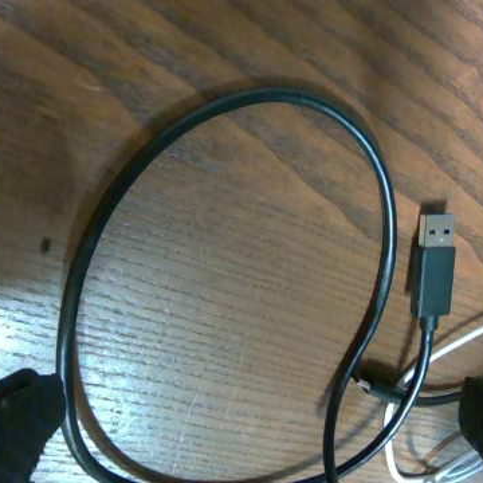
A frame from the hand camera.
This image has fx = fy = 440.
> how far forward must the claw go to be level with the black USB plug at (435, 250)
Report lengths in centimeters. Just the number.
7.6
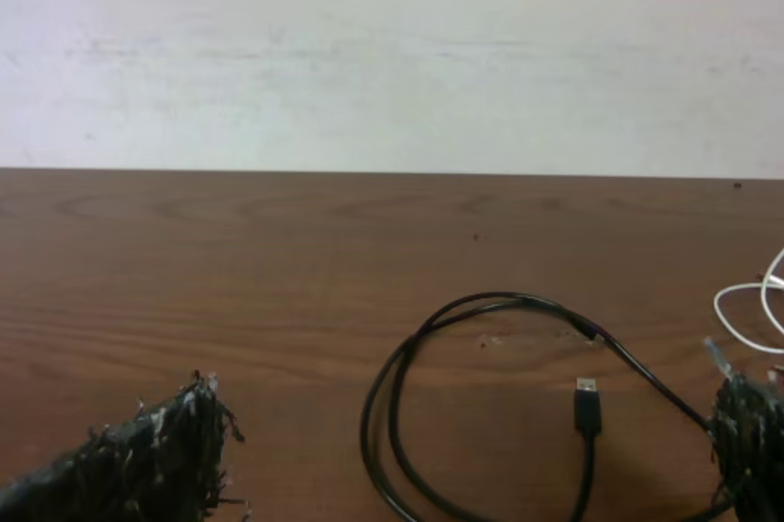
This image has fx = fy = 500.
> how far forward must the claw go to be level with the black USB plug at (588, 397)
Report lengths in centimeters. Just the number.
16.9
